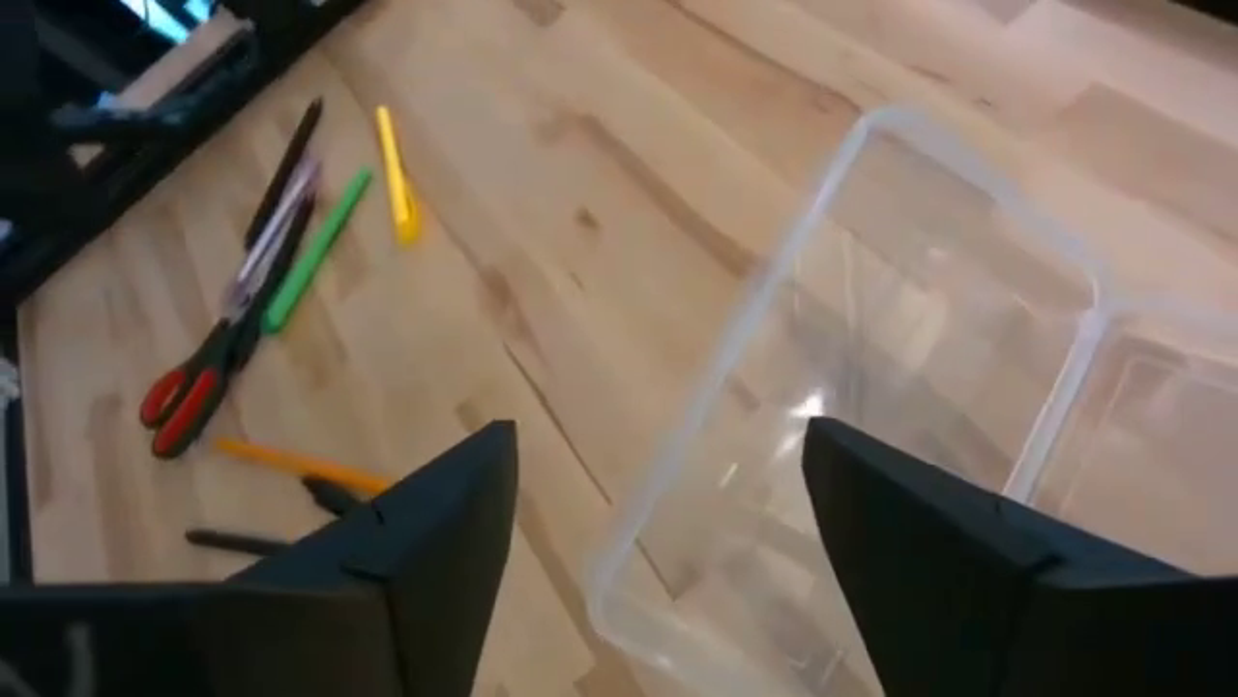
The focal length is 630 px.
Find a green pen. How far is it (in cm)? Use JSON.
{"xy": [302, 272], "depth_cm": 44.5}
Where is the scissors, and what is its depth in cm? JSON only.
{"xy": [182, 399], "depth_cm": 43.5}
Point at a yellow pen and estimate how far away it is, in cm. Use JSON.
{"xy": [407, 221], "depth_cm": 42.7}
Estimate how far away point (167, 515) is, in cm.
40.8
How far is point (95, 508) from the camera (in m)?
0.436
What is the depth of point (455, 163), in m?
0.439
